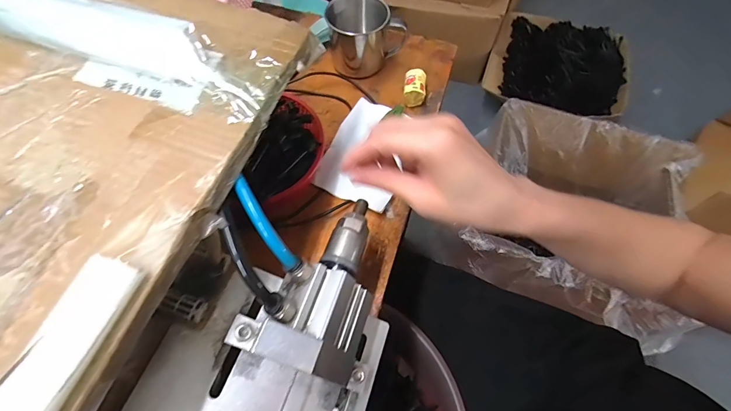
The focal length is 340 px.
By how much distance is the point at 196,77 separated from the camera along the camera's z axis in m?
0.229

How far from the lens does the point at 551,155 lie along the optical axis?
80.6 cm

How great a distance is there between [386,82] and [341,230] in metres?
0.257

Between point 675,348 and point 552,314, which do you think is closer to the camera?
point 552,314

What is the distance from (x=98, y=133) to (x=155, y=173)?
0.164 feet

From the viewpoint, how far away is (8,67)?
0.230 metres

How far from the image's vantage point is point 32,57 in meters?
0.233

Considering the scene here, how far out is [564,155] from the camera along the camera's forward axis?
0.796 m

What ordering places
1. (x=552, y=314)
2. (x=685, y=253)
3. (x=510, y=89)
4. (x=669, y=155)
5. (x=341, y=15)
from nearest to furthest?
(x=685, y=253) → (x=341, y=15) → (x=552, y=314) → (x=669, y=155) → (x=510, y=89)

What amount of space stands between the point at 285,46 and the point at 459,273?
0.393m

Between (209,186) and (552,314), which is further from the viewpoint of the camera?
(552,314)

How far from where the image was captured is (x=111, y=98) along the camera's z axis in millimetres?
222

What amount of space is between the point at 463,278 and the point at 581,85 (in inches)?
41.77

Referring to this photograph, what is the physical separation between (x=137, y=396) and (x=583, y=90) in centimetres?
143.6

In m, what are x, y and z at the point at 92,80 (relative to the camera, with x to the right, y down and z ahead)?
(-0.182, -0.083, 0.227)

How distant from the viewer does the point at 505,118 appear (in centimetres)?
77.1

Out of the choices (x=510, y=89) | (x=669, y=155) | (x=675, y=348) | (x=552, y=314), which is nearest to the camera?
(x=552, y=314)

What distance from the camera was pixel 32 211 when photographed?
189mm

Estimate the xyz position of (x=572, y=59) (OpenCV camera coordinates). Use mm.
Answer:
(726, -513, 1195)

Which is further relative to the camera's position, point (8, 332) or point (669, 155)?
point (669, 155)

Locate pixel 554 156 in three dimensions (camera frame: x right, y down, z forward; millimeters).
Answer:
(446, -117, 804)

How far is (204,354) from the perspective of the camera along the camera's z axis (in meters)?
0.244
